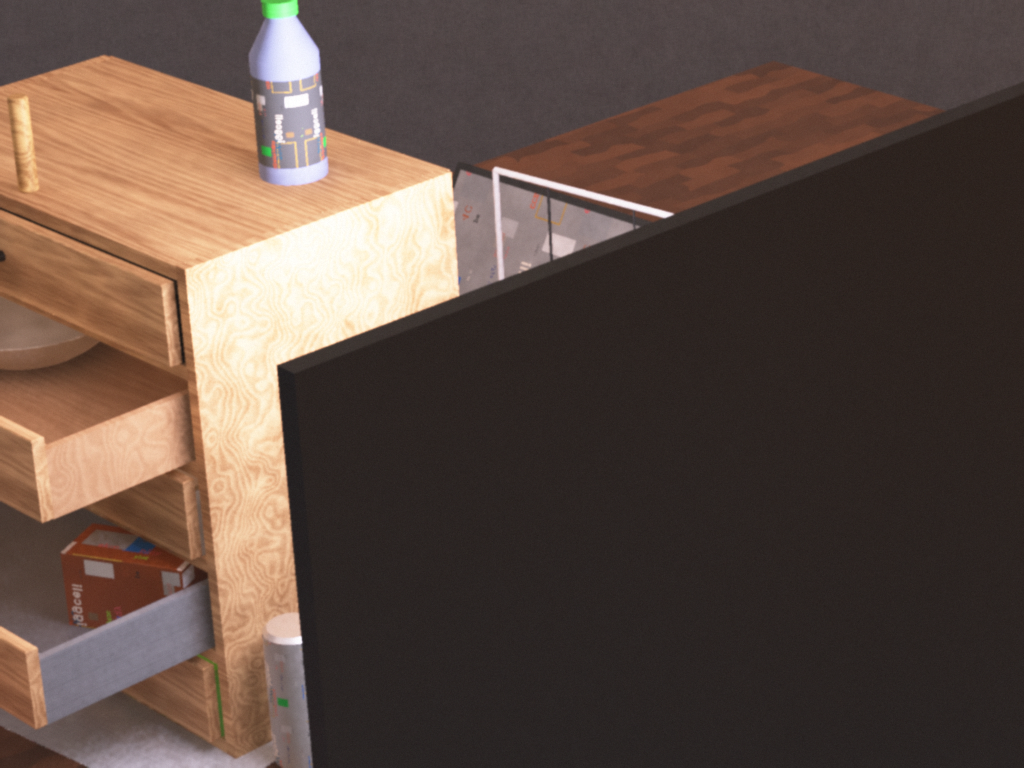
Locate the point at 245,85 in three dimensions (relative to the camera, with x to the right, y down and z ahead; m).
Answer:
(-0.487, -0.546, 5.360)

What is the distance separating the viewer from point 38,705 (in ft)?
7.956

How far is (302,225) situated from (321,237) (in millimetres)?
24

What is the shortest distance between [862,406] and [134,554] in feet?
2.136

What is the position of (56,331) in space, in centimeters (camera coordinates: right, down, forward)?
(-42.2, -4.9, 271.9)

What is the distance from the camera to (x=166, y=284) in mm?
2395

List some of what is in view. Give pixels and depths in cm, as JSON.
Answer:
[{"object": "cylinder", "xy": [23, 143], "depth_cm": 253.8}]

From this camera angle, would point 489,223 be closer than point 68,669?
No

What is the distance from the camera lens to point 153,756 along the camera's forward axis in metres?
2.582

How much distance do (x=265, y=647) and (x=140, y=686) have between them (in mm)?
184

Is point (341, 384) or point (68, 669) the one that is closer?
point (341, 384)

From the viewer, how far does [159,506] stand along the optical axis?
250.7 cm

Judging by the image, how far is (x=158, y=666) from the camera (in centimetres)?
250.8

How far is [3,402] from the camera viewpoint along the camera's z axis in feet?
8.498

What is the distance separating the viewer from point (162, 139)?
8.759ft

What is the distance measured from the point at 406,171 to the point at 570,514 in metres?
0.505

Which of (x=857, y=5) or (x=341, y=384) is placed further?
(x=857, y=5)

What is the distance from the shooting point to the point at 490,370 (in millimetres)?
2068
